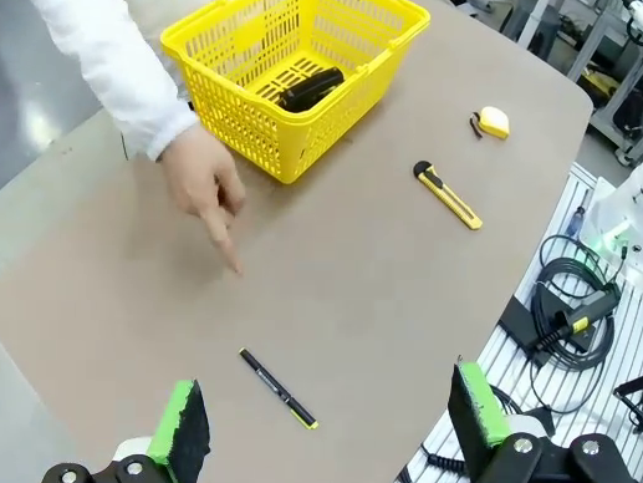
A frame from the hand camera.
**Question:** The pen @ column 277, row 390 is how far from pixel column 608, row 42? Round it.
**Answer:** 119 inches

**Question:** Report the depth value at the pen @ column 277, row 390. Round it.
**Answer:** 21 inches

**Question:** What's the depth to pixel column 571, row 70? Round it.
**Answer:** 80 inches

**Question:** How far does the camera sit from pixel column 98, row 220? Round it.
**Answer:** 24 inches

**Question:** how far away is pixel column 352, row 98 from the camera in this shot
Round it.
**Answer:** 24 inches

